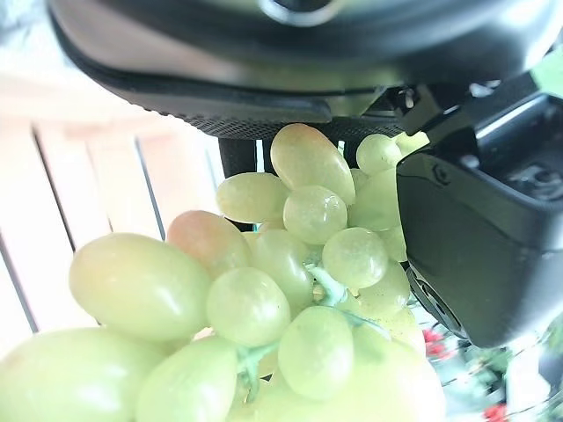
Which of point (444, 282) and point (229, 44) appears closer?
point (229, 44)

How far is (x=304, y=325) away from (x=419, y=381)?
0.098 feet

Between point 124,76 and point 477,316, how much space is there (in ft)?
0.33

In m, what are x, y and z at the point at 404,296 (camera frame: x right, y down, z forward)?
(0.039, 0.028, 0.097)

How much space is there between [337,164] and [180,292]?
0.196 feet

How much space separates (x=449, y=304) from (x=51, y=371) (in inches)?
4.06

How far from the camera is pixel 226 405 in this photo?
6.8cm

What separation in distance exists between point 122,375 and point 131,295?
1.9 centimetres

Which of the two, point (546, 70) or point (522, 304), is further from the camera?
point (546, 70)

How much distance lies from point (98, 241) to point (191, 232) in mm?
23

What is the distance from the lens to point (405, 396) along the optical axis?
6.2cm

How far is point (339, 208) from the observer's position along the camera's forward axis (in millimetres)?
84

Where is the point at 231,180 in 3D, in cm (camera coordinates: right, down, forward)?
(-2.3, -1.4, 9.5)

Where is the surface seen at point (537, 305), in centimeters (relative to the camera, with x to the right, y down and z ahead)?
(5.3, 1.9, 6.0)

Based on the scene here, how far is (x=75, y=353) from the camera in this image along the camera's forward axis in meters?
0.06

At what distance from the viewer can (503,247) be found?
56 millimetres

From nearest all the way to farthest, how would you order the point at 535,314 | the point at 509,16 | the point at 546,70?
1. the point at 509,16
2. the point at 535,314
3. the point at 546,70

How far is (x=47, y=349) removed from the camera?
61mm

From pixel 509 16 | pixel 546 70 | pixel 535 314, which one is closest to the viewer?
pixel 509 16

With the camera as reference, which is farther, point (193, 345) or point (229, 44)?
point (193, 345)

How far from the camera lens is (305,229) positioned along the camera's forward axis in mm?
83

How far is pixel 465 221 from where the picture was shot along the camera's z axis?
6.1cm

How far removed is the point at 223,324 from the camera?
7.2 centimetres
